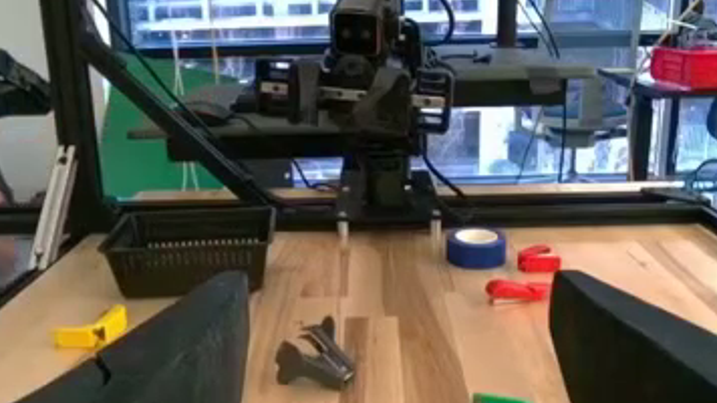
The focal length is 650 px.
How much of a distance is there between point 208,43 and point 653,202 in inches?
115.01

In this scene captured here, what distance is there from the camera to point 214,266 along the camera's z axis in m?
0.607

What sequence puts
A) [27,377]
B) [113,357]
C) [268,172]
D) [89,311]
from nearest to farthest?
[113,357] < [27,377] < [89,311] < [268,172]

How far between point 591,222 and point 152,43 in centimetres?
304.8

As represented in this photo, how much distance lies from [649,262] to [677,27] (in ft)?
8.664

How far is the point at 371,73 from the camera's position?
59.0cm

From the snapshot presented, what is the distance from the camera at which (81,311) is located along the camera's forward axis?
582mm

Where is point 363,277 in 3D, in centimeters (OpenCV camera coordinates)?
(0.5, 7.4, 64.5)

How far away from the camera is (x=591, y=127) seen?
275.1 cm

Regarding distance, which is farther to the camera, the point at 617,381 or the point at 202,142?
the point at 202,142

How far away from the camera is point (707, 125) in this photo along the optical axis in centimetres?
325.9

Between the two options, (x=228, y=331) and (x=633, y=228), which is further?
(x=633, y=228)

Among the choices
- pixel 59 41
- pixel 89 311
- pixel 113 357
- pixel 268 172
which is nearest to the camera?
pixel 113 357

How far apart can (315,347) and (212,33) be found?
309.7cm

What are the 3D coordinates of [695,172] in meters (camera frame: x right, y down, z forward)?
(1.732, -0.151, 3.362)

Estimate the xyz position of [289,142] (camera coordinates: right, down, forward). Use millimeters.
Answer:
(-118, -101, 1103)

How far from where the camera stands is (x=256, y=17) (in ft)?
10.989

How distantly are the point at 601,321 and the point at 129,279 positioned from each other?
1.857 ft

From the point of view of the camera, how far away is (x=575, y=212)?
78.3 centimetres

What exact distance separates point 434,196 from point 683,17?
3059mm

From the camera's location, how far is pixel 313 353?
0.504 m

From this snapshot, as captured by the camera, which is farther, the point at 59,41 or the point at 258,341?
the point at 59,41

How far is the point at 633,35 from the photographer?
3.256 m
